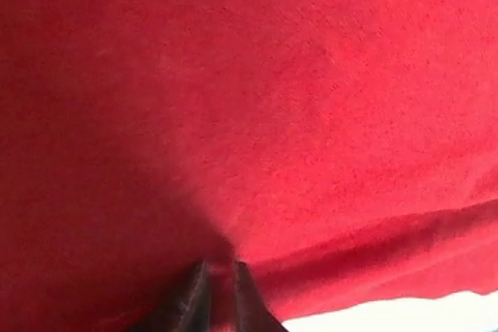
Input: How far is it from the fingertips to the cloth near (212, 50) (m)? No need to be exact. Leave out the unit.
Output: 0.06
